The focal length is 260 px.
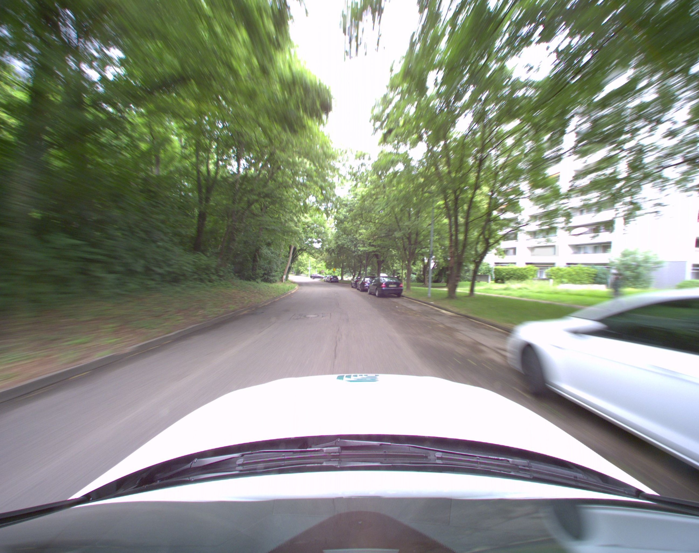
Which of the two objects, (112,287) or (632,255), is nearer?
(112,287)

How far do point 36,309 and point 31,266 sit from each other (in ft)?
3.82

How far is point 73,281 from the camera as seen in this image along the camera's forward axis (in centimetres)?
649

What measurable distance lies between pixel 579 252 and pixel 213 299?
47087mm

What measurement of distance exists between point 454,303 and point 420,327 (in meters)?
5.57

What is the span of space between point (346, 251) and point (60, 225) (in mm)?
43307

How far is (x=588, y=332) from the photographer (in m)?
2.58

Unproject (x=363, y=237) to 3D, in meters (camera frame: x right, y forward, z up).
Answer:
(0.80, 23.45, 3.34)

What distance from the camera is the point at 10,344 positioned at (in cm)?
420

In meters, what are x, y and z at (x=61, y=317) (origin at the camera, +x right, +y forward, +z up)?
(-6.13, 5.47, -0.88)

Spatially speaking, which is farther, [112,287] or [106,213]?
[106,213]

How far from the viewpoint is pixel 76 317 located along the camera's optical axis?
18.6 feet

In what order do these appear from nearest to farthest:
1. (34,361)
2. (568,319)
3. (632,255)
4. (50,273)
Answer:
(568,319) < (34,361) < (50,273) < (632,255)

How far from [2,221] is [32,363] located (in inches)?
167

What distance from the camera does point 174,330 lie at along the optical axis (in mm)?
6685

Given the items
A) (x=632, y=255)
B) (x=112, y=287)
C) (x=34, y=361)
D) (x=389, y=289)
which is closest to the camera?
(x=34, y=361)

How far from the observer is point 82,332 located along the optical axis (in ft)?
17.5

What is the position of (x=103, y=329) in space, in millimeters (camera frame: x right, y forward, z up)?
(-5468, 5689, -1173)

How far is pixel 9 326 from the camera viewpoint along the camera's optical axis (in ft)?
15.2

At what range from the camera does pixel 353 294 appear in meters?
20.4

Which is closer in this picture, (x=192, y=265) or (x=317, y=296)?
(x=192, y=265)

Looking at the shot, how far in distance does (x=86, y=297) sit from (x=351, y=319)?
7112mm

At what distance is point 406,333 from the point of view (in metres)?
6.73
